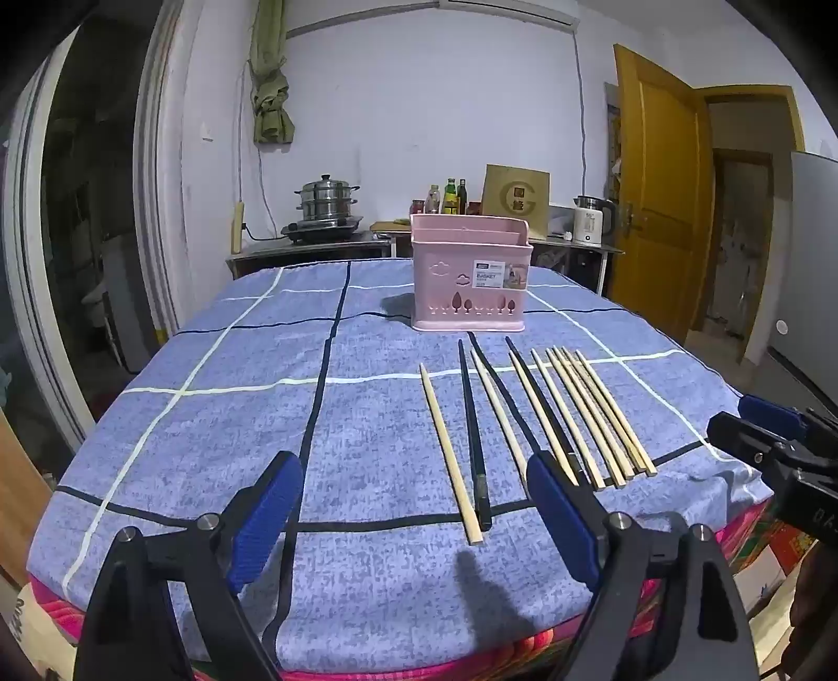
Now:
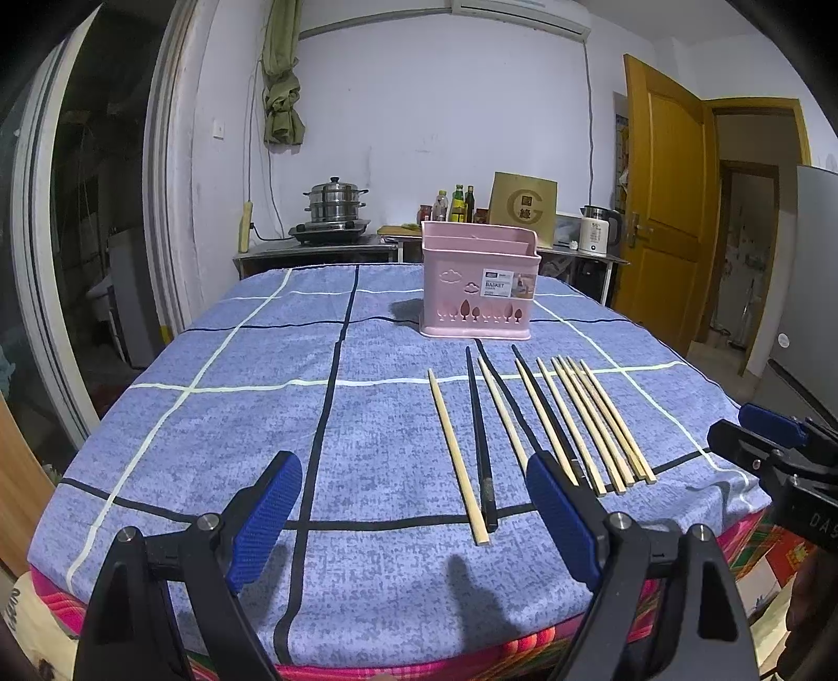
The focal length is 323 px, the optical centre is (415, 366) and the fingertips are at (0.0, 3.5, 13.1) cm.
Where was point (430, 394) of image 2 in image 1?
[422, 389]
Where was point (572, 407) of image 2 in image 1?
[568, 399]
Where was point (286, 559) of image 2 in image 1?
[276, 562]
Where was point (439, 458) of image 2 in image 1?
[430, 454]
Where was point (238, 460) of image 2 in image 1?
[226, 462]
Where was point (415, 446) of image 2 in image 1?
[405, 443]
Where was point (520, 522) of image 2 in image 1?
[515, 520]
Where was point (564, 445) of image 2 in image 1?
[560, 438]
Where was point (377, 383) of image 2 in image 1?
[368, 380]
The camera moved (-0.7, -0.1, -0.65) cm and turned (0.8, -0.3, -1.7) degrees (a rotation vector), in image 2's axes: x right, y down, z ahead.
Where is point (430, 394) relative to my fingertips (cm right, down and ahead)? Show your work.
In image 1: (422, 389)
Lens distortion: small
With the camera's turn undone = (422, 389) rotated by (-0.8, 0.3, 1.7) degrees = (423, 394)
Shift in x = 423 - 430 = -7 px, too small to triangulate
Depth by eye ~ 29.0 cm
Right of the camera = (x - centre x) * depth / focal length = (430 - 415) * 29.0 / 323 = 1.3 cm
Down from the camera = (y - centre y) * depth / focal length = (394 - 366) * 29.0 / 323 = 2.5 cm
Offset = (right, down, depth) - fingertips = (1.3, 2.5, 29.0) - (0.0, 3.5, 13.1) = (1.3, -1.0, 15.9) cm
Is that point where the fingertips would close? no
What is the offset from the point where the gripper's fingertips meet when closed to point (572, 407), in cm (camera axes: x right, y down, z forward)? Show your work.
In image 1: (568, 399)
Lens distortion: small
With the camera's turn undone = (568, 399) rotated by (-0.8, 0.3, 1.7) degrees = (569, 408)
Shift in x = 569 - 572 = -3 px, too small to triangulate
Depth by eye ~ 27.2 cm
Right of the camera ~ 14.6 cm
Down from the camera ~ 3.8 cm
Offset = (right, down, depth) - fingertips = (14.6, 3.8, 27.2) - (0.0, 3.5, 13.1) = (14.6, 0.3, 14.1) cm
Is that point where the fingertips would close? no
